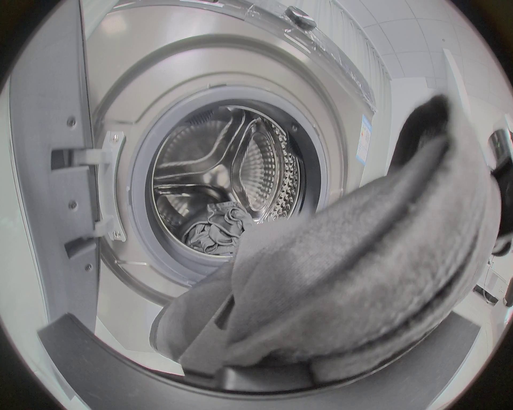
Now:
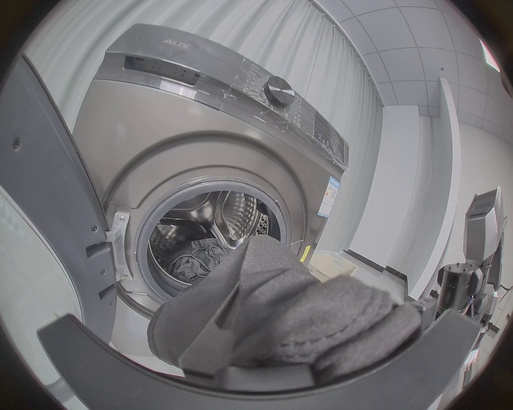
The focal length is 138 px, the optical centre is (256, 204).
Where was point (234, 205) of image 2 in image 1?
[253, 168]
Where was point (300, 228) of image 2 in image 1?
[339, 171]
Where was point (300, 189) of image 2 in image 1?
[337, 119]
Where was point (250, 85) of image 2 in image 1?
[271, 8]
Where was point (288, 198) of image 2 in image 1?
[325, 128]
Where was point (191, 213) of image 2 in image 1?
[205, 177]
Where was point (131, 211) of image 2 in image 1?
[128, 128]
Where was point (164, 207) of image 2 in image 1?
[171, 117]
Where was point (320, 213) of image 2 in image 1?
[357, 156]
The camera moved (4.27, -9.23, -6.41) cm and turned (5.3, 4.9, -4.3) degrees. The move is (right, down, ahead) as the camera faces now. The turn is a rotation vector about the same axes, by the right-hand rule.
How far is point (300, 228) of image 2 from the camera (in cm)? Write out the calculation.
In image 1: (339, 171)
Lens distortion: too large to triangulate
Estimated depth ≈ 34.2 cm
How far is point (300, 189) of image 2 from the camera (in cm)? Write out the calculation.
In image 1: (337, 119)
Lens distortion: too large to triangulate
Estimated depth ≈ 29.8 cm
